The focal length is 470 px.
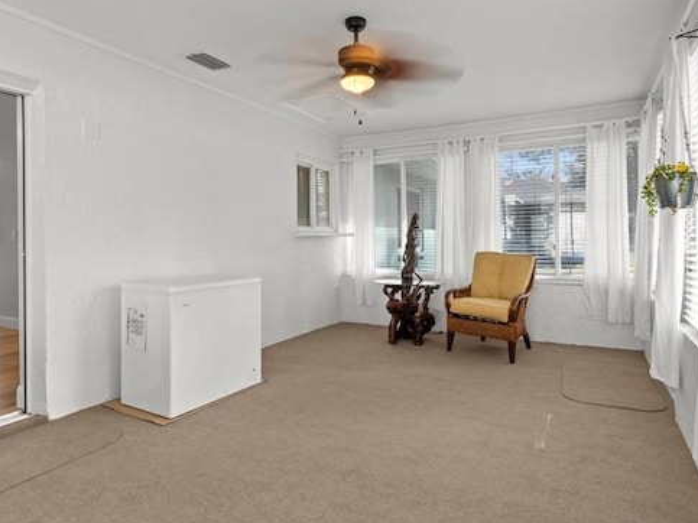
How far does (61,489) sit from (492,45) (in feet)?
11.9

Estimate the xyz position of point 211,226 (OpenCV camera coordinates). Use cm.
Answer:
(-124, -33, 428)

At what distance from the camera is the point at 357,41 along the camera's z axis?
2.92 m

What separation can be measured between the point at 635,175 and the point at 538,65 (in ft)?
6.12

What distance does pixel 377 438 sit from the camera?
2.71 metres

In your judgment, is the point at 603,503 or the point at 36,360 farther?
the point at 36,360

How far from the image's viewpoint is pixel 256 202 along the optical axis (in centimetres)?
482

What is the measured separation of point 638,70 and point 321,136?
3455 mm

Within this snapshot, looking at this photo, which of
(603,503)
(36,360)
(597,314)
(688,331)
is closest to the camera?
(603,503)

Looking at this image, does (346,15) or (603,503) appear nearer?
(603,503)

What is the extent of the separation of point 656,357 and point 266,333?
137 inches

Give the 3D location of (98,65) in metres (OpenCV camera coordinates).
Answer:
(-1.76, -1.38, 3.32)

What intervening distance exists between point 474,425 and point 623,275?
273cm

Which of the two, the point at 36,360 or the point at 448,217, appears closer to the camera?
the point at 36,360

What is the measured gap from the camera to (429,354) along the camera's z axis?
4.54 meters

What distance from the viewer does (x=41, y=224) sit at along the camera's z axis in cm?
303

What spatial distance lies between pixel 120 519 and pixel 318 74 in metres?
2.67

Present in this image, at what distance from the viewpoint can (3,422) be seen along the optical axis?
2.93 metres

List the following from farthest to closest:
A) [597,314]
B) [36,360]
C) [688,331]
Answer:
[597,314] > [36,360] > [688,331]

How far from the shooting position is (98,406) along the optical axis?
10.9ft

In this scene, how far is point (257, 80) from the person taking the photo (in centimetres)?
404

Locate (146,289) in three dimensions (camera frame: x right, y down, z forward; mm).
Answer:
(-1344, 184, 3181)

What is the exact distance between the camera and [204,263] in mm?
4219
